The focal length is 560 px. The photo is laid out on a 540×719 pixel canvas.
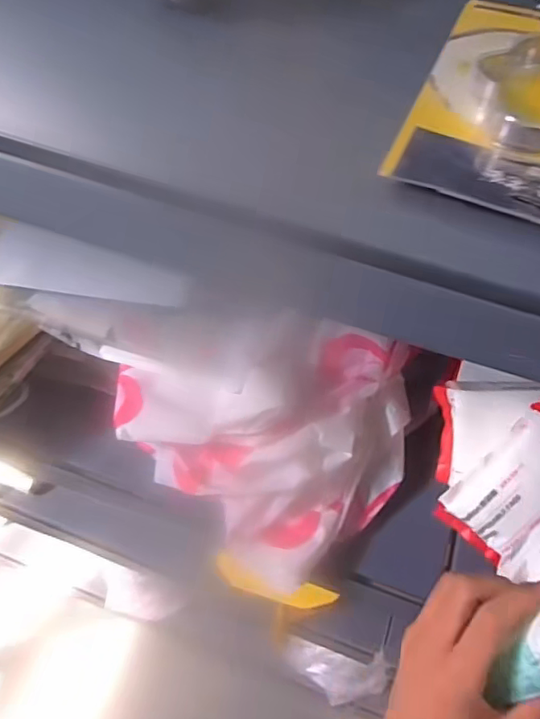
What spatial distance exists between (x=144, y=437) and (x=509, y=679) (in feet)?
1.206

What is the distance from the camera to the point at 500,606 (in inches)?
12.79

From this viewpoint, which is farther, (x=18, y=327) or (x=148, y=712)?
(x=148, y=712)

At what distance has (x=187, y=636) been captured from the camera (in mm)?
1521

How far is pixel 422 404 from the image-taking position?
59.9 centimetres

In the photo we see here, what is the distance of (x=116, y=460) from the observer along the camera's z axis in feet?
3.789

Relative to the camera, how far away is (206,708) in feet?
4.896

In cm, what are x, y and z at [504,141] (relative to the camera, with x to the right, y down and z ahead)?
(11.2, -10.4, 24.8)

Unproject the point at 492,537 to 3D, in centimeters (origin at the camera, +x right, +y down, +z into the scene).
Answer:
(20.1, 15.8, 50.0)

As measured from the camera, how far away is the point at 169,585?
1.308m

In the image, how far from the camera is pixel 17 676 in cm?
150.2

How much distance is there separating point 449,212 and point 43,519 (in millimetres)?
1065

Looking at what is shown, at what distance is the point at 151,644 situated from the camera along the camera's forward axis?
5.009 feet

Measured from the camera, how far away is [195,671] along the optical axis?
1508 mm

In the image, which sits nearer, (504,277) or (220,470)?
(504,277)

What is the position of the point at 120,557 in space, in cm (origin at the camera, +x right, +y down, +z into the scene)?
(-29.7, 39.7, 122.3)

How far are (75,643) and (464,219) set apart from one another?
1597mm

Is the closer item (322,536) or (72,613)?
(322,536)

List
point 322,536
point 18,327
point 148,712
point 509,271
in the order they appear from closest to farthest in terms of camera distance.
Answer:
1. point 509,271
2. point 322,536
3. point 18,327
4. point 148,712

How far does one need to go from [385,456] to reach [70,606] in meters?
1.267

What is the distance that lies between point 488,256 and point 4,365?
0.513 metres

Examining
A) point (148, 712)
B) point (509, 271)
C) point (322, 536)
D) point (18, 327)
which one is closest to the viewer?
point (509, 271)

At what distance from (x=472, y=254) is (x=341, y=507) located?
0.369 metres
